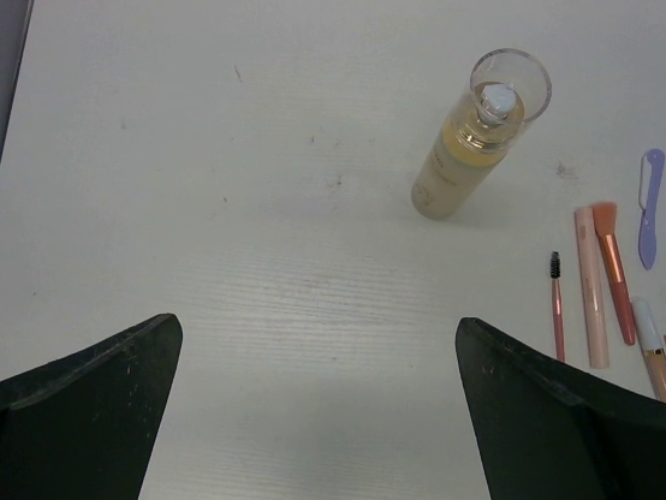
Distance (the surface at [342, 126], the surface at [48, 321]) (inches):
11.3
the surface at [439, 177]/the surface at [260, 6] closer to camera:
surface at [439, 177]
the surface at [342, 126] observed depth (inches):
16.0
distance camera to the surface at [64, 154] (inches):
15.8
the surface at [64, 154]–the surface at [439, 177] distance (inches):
12.3
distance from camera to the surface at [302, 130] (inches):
16.0
